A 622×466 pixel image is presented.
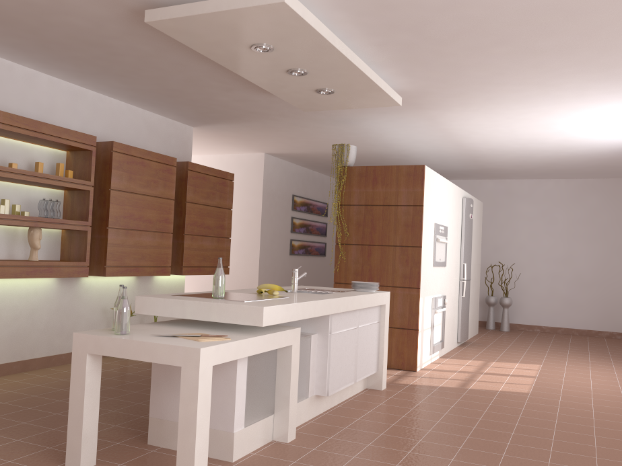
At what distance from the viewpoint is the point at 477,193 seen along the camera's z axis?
33.4 ft

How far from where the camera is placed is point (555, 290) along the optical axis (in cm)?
958

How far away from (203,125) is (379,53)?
125 inches

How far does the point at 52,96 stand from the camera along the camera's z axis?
5.14 metres

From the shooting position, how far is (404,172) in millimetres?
5864

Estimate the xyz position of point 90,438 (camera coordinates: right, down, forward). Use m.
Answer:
(-1.06, 0.99, 2.88)

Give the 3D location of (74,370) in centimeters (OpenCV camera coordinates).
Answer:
(-113, 66, 288)

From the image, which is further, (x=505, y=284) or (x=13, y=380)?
(x=505, y=284)

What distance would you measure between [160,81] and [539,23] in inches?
121

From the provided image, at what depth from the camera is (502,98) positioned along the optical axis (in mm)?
5129

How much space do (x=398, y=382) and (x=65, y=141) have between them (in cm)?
342

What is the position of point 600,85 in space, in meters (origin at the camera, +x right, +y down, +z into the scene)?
(2.26, -1.15, 4.64)

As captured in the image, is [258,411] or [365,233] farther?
[365,233]

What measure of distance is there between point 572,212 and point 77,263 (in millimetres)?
7682

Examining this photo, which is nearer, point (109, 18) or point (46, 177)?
point (109, 18)

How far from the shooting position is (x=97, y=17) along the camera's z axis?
3755 mm

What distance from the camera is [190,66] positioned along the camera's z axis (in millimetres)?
4658

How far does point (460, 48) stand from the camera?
3.99m

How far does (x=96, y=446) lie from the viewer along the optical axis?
292cm

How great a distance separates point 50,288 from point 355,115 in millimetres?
3271

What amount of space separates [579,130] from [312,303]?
4.11 m

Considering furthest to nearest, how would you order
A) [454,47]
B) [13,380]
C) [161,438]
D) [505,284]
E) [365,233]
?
[505,284], [365,233], [13,380], [454,47], [161,438]

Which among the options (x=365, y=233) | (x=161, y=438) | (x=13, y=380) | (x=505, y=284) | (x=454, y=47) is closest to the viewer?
(x=161, y=438)
